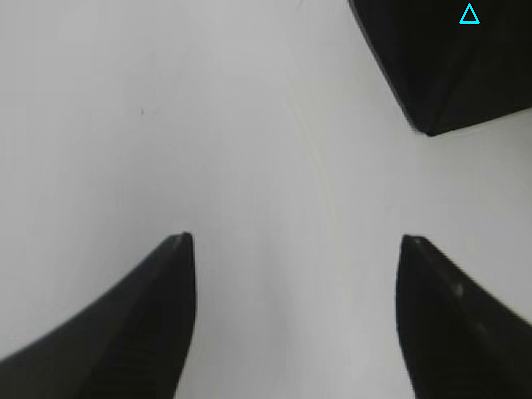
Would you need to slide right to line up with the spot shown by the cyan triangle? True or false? True.
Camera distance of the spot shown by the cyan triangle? 29.2 centimeters.
